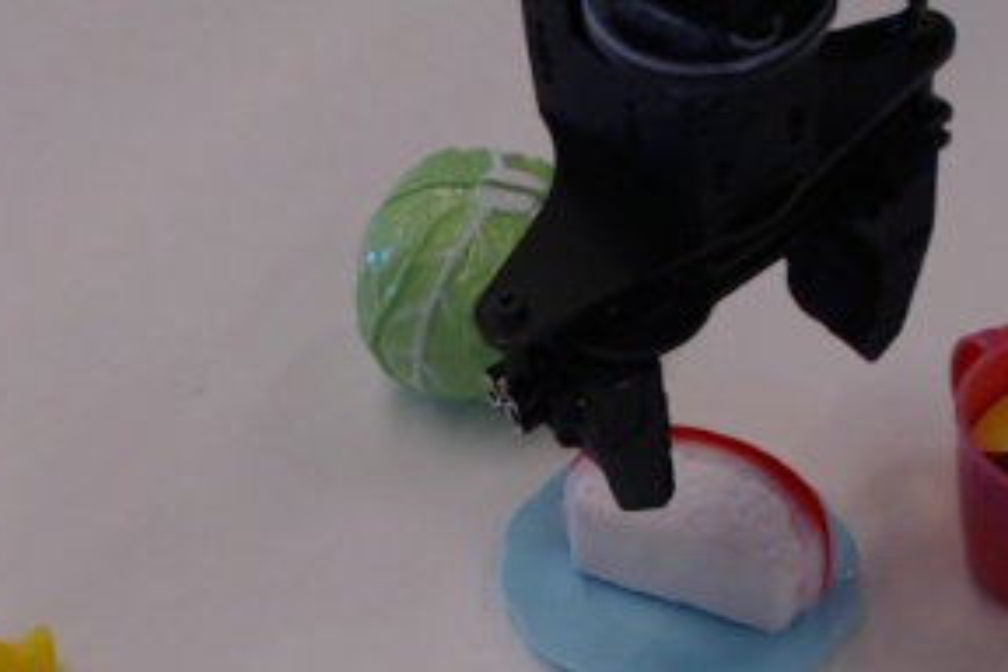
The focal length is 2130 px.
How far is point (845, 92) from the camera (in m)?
0.370
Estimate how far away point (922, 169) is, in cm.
37.9
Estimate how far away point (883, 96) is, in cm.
36.8
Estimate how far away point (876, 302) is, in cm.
40.4
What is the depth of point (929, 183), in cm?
38.2
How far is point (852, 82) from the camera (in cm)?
37.0
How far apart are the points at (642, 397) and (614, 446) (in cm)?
1.1
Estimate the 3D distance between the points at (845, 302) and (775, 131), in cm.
7.5
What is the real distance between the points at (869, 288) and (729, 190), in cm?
6.3
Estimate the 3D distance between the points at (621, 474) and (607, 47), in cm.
8.9
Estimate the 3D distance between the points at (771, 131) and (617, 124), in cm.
2.6
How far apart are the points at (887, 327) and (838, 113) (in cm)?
5.9
